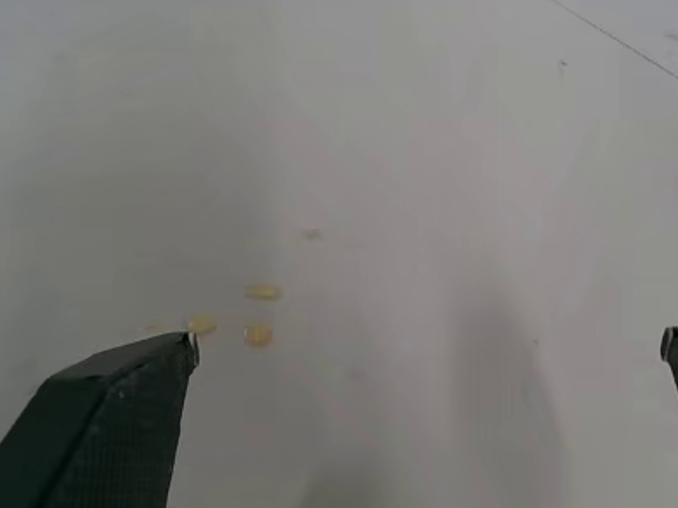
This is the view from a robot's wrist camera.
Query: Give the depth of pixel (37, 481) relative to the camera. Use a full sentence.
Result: The z-distance from the camera to pixel (37, 481) is 6.2 centimeters.
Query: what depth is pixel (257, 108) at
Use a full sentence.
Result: The camera depth at pixel (257, 108) is 20.5 centimeters.
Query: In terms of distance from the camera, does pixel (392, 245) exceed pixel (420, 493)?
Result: Yes.
